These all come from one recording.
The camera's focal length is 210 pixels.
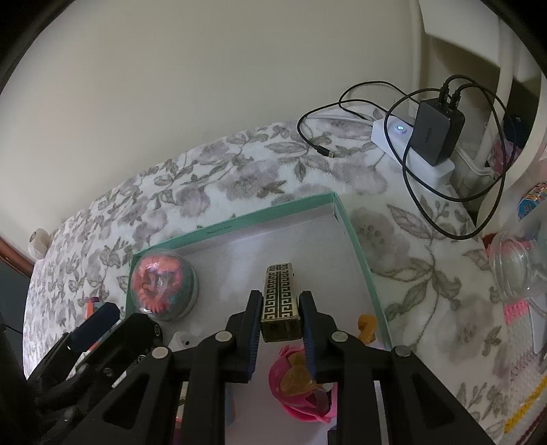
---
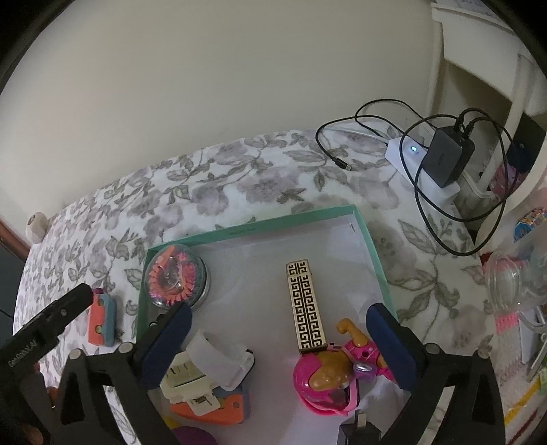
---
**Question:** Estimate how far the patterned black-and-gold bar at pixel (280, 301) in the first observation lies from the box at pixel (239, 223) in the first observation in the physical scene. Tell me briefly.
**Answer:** It's about 0.105 m.

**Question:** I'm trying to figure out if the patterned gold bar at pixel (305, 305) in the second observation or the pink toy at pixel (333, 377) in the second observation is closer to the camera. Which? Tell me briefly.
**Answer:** Closer: the pink toy

